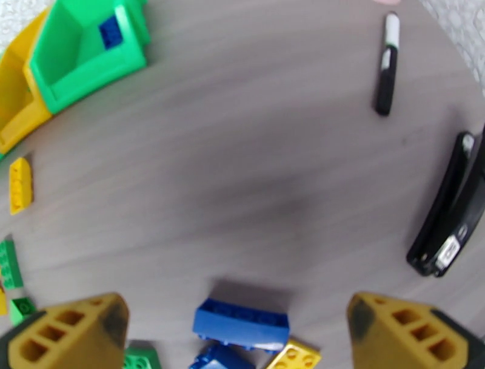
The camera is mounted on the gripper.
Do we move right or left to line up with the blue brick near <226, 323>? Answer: My answer: left.
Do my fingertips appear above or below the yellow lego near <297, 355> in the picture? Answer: The fingertips appear above the yellow lego near <297, 355> in the picture.
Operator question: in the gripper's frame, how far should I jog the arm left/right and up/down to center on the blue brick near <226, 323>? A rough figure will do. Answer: Shift 1 centimetre left and 6 centimetres down.
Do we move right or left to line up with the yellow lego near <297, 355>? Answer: My answer: right.
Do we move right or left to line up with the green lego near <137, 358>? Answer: My answer: left.
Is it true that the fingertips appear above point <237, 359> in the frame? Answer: Yes.
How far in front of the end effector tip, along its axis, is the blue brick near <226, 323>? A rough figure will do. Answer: 3 centimetres or so.
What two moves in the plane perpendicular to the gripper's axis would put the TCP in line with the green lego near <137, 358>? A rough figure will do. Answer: It's 9 centimetres left and 11 centimetres down.
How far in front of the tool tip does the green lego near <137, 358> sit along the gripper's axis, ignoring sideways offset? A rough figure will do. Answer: Approx. 2 centimetres.
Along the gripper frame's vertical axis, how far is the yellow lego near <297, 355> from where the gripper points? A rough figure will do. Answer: It's 10 centimetres down in the gripper's frame.
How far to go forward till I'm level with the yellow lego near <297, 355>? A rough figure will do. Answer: 2 centimetres along the approach axis.
